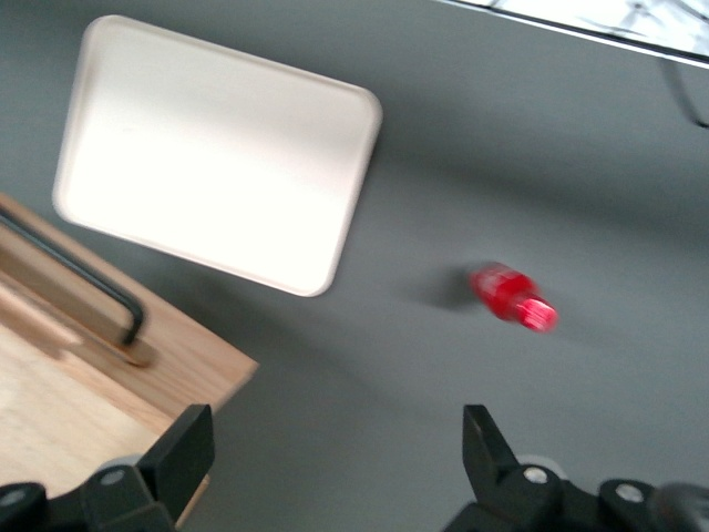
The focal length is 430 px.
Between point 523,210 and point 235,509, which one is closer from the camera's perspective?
point 523,210

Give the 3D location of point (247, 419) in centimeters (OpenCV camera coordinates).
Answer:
(-15.6, 21.3, 59.1)

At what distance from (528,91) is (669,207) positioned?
0.745 ft

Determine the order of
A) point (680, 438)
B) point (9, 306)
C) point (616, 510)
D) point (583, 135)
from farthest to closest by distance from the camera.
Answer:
point (680, 438) > point (583, 135) > point (9, 306) > point (616, 510)

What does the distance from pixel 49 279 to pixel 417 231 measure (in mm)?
387

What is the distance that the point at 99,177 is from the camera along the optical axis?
564 millimetres

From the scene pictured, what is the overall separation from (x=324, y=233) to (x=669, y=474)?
559 millimetres

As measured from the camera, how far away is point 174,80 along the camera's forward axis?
0.545m

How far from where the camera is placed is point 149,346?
1.085 feet

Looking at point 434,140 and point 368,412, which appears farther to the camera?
point 368,412

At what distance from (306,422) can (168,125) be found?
43.6cm

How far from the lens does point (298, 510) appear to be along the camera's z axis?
602 millimetres

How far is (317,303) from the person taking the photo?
1.858 feet

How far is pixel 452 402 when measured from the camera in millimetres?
570

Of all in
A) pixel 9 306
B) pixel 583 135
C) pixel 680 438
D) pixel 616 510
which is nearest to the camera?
pixel 616 510

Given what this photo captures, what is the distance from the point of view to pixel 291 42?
0.532 metres

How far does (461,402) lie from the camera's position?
0.569m

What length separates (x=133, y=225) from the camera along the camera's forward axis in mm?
569

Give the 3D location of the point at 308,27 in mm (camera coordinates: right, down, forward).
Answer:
(-64, -299, 529)

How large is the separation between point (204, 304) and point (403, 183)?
31.0cm

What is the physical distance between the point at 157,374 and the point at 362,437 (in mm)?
347

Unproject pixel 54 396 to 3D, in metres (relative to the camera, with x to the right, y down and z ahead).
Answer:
(-0.215, 0.091, 0.298)

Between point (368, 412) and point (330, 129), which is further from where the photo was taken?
point (368, 412)
